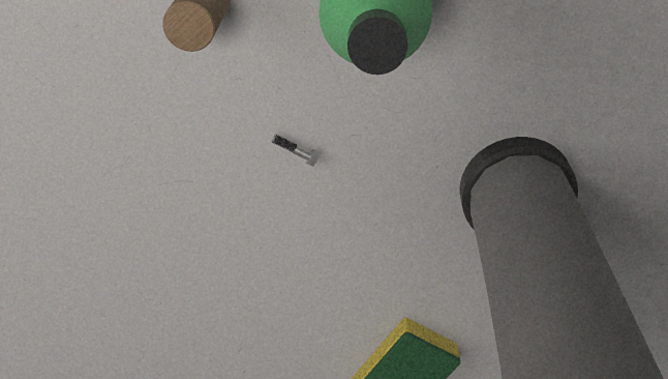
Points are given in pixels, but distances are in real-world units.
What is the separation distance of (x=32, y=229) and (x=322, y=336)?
0.265 metres

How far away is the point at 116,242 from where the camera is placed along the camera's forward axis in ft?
2.121

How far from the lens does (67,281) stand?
66.8cm

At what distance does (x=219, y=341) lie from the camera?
698 mm

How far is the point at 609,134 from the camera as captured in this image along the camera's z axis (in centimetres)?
58.3

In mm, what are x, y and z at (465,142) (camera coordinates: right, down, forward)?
(102, -36, 590)

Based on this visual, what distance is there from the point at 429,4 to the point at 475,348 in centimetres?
38.0

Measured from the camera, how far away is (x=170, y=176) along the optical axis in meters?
0.613

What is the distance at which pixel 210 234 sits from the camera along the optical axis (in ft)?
2.099

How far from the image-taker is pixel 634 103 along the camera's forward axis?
0.569 m

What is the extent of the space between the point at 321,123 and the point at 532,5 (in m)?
0.176

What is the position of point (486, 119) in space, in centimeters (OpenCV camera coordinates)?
(11.6, -5.3, 58.0)

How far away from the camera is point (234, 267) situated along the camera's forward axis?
25.83 inches

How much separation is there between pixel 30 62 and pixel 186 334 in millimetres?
274

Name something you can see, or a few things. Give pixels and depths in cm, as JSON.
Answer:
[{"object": "sponge", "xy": [404, 371], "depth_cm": 67.6}, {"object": "bolt", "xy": [297, 149], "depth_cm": 58.6}, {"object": "bottle", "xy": [374, 0], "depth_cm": 38.9}, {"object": "cylinder", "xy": [196, 11], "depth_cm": 46.9}]
